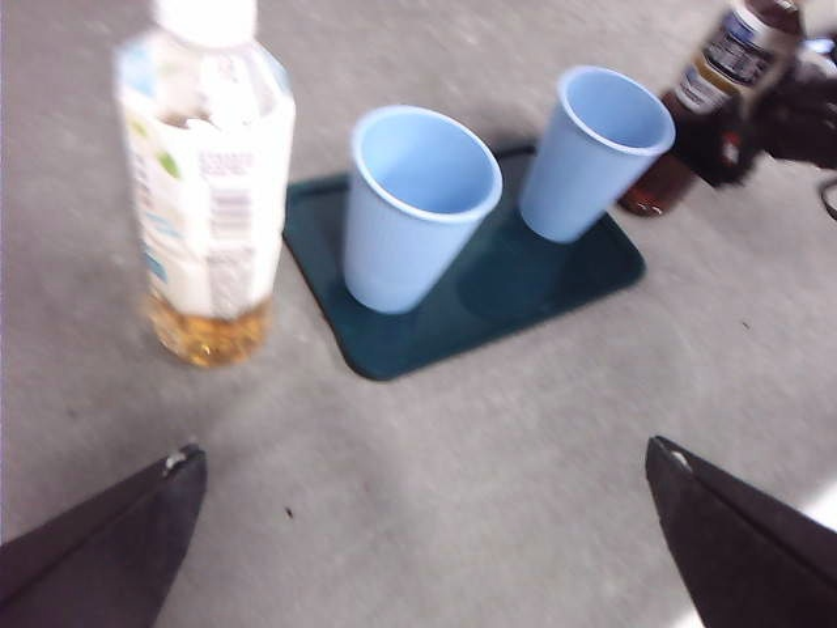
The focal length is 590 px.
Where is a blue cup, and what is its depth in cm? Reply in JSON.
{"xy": [570, 192], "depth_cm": 42.9}
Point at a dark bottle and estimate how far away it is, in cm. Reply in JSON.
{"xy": [746, 55], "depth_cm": 41.3}
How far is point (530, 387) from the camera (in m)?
0.398
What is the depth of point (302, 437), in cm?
33.6
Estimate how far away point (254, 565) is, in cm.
29.5
